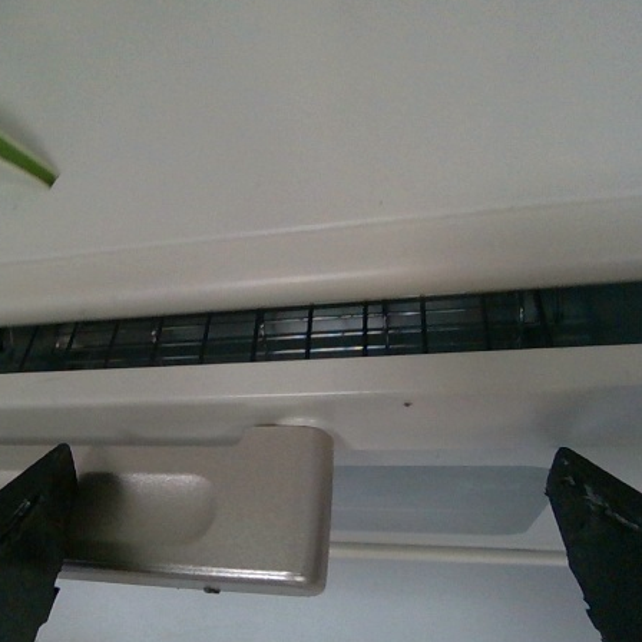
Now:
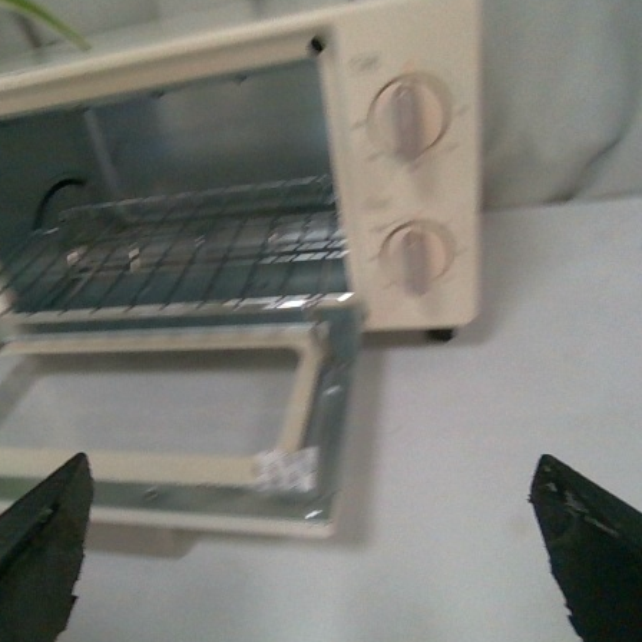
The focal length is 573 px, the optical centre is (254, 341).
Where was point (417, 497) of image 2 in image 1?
out of view
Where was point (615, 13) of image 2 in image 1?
out of view
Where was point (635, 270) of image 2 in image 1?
out of view
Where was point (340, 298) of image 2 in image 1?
hidden
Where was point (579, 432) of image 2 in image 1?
out of view
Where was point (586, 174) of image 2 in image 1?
out of view
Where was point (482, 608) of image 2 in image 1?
out of view
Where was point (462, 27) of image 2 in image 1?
out of view
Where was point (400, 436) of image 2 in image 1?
out of view
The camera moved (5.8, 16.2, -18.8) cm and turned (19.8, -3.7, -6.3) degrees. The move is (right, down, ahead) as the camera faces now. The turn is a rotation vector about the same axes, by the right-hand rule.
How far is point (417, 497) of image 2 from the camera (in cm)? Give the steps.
In image 1: out of view, so can't triangulate
Depth by eye ≈ 28.0 cm
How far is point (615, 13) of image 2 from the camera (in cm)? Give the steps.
In image 1: out of view, so can't triangulate
Depth by eye ≈ 40.3 cm
